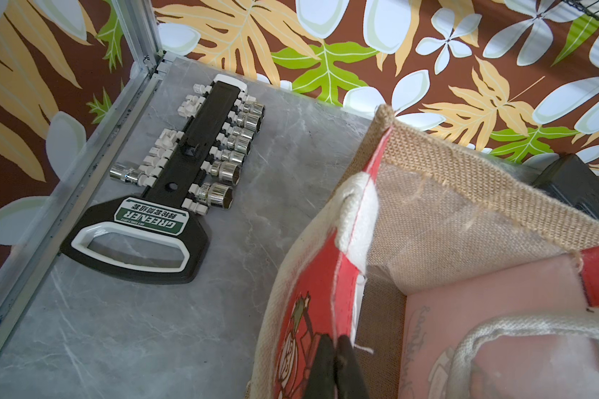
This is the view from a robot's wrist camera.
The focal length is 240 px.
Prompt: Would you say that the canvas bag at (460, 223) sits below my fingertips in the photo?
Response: no

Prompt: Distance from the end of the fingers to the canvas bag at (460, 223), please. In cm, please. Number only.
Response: 14.1

